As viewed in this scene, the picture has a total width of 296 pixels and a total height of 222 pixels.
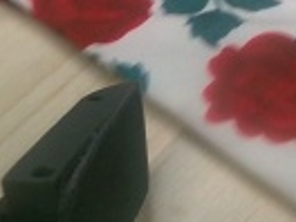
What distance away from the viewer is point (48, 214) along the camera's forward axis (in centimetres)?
6.7

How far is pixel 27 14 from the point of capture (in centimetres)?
14.4

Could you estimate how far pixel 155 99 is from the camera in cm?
12.5

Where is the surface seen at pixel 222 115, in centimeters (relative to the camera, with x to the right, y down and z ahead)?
(1.9, 0.1, 11.9)

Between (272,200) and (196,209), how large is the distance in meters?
0.02

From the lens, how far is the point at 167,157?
0.384 ft

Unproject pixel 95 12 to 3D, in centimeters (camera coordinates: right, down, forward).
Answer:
(-1.4, -2.7, 13.8)

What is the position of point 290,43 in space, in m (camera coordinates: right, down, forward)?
(0.038, -0.018, 0.126)

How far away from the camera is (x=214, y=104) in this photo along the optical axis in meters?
0.12

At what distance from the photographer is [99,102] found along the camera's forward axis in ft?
0.29

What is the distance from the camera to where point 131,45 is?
5.21 inches

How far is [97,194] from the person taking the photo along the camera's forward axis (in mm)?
76

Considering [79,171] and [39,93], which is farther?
[39,93]

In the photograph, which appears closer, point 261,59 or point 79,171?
point 79,171

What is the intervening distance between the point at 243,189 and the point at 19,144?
0.174 ft

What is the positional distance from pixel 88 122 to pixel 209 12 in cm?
6.7

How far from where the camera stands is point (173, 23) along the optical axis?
0.439 feet

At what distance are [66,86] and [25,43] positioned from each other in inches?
0.72

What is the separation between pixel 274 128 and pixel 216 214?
2.5cm

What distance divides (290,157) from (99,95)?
0.05 meters
